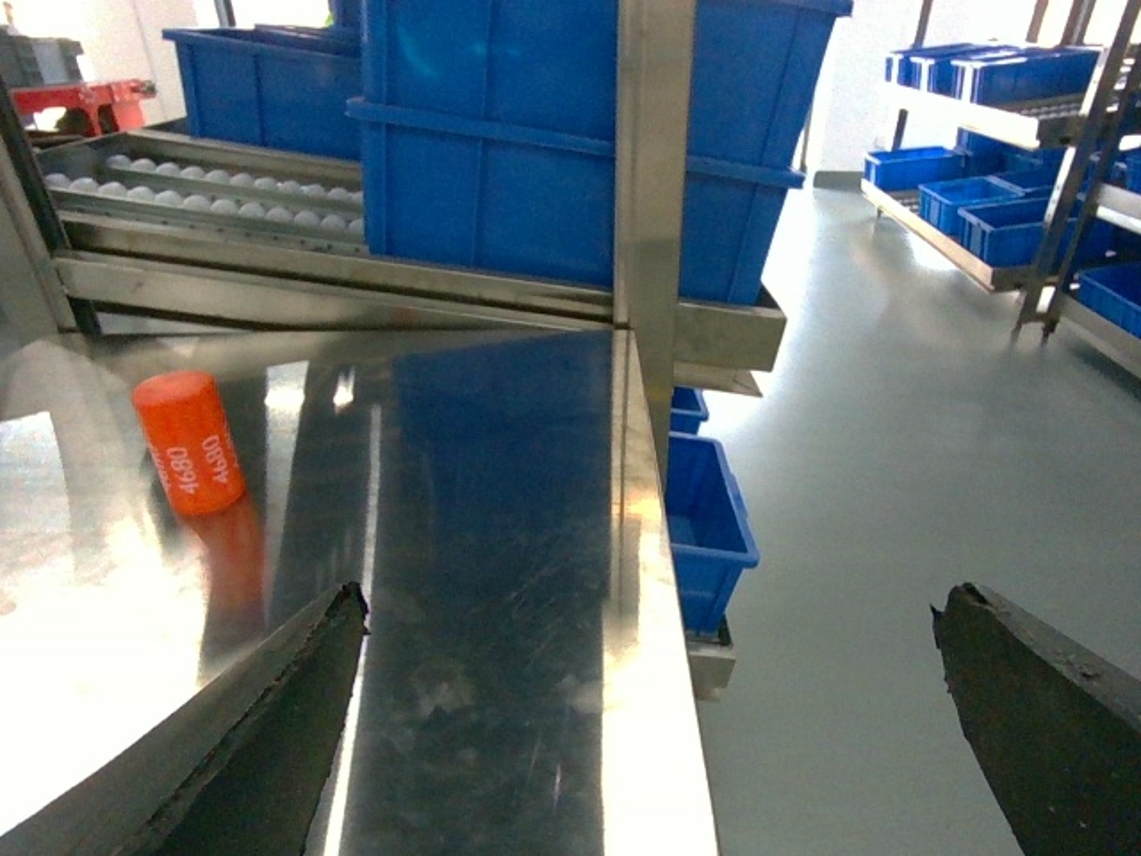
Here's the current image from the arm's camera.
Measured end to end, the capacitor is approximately 96 mm.
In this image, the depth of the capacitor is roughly 438 mm.
